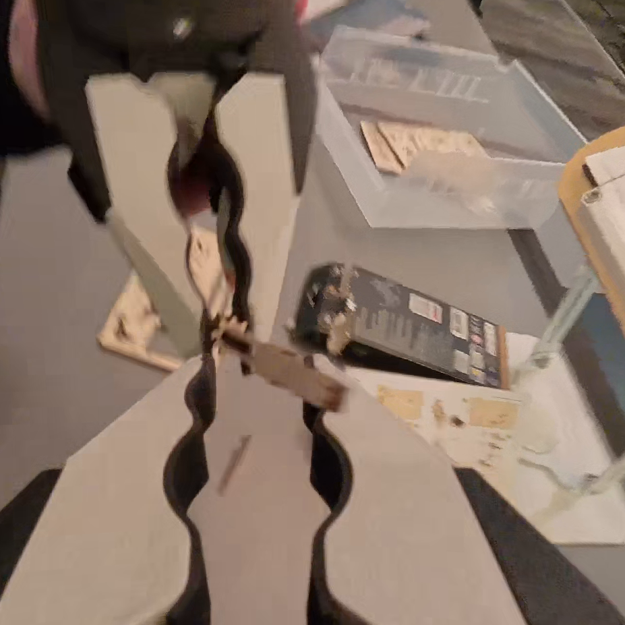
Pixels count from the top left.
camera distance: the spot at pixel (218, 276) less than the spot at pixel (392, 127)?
Yes.
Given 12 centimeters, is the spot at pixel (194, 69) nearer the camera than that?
No.
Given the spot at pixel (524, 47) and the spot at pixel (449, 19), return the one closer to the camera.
The spot at pixel (449, 19).
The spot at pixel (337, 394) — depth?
Around 11.3 centimeters.
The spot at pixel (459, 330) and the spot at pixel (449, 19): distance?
Around 81.5 centimeters.
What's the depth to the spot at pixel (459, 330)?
Around 53.5 centimeters.
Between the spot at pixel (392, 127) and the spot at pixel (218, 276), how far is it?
Around 39.8 centimeters.
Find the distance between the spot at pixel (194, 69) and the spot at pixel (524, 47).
Around 363.7 centimeters.
